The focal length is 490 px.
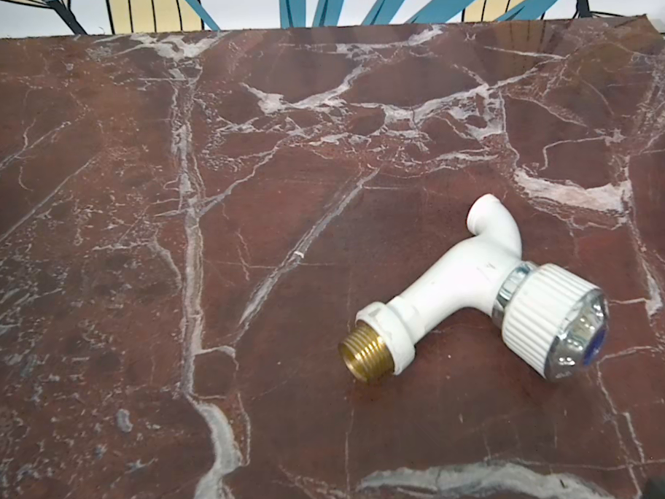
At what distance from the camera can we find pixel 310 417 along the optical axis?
199mm

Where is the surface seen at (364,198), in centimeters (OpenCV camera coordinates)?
(2.0, -2.7, 27.1)

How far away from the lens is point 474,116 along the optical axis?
12.09 inches

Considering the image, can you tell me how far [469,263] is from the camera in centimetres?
20.6

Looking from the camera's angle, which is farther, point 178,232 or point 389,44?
point 389,44

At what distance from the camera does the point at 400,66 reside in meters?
0.351

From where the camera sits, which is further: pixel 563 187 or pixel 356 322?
pixel 563 187

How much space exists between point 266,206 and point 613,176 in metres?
0.198

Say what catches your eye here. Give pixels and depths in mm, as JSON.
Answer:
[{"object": "white tap", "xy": [475, 293], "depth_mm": 201}]

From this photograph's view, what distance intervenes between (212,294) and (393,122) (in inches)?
5.96

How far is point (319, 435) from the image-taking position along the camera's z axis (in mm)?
195

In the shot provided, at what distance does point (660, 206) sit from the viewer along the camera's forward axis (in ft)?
0.805

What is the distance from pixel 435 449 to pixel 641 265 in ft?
0.443

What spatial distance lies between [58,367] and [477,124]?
0.819 ft

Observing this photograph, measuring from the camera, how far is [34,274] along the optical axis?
260 millimetres

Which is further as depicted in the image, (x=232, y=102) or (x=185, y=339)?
(x=232, y=102)

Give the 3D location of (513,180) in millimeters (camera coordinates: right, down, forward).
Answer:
(105, -37, 269)

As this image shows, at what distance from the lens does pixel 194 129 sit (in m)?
0.321
